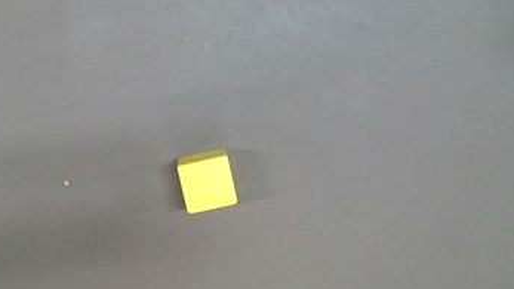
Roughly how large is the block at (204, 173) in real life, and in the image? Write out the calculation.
Actual size ≈ 5.6 cm
Edge pixels: (200, 153), (213, 210)
Apparent size = √((213 - 200)² + (210 - 153)²) = 58 px
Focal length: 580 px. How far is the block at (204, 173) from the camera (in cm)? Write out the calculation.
Depth = focal length × actual size / apparent size = 580 × 5.6 / 58 = 56.0 cm
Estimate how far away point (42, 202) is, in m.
0.61
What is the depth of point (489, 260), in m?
0.60
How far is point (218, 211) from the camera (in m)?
0.60
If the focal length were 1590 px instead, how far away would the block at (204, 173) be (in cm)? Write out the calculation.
Depth = focal length × actual size / apparent size = 1590 × 5.6 / 58 = 153.5 cm
